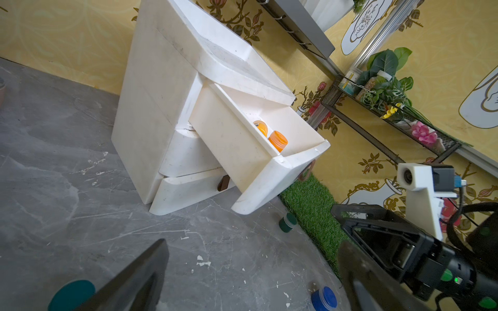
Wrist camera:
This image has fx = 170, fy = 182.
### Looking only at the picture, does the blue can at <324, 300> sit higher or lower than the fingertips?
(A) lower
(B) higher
A

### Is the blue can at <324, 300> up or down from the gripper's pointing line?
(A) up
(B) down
B

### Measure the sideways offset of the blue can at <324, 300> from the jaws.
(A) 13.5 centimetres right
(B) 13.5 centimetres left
A

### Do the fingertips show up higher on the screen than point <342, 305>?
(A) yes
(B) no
A

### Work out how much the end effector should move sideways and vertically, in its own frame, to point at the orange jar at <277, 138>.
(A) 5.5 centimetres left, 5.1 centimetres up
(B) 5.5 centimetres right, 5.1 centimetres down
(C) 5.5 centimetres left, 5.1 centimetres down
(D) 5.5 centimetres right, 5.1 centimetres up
B

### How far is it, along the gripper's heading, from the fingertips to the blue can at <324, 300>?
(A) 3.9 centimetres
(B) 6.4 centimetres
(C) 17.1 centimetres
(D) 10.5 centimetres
D

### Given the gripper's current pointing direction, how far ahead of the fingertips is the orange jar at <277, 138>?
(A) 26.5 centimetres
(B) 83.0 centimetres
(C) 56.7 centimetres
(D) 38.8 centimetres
A

